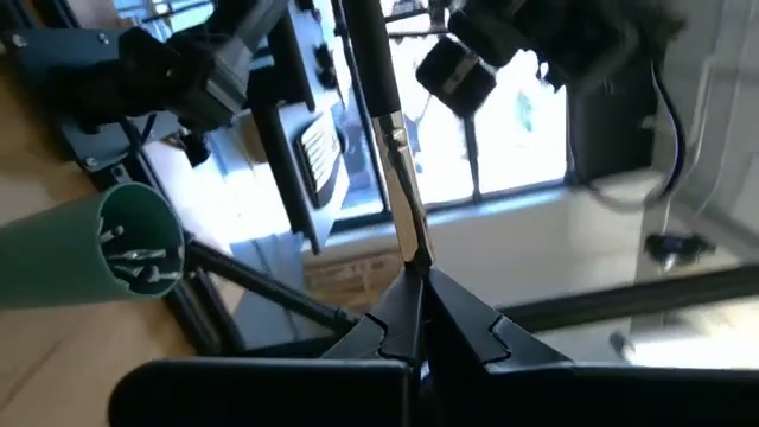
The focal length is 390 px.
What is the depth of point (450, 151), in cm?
326.6
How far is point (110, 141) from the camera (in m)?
0.382
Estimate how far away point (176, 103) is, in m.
0.336
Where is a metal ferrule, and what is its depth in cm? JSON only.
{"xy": [413, 242], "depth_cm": 10.4}
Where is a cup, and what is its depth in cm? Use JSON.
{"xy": [119, 242], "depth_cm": 29.0}
